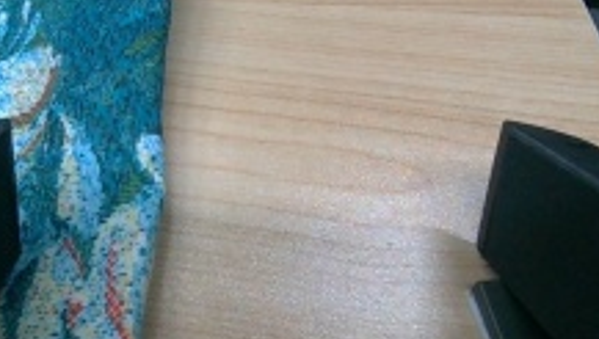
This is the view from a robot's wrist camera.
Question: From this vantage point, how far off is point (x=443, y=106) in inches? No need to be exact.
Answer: 5 in

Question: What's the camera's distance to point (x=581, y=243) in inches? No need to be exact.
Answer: 3 in

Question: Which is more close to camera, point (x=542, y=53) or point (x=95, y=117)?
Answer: point (x=95, y=117)

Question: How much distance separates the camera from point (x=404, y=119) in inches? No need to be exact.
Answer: 5 in

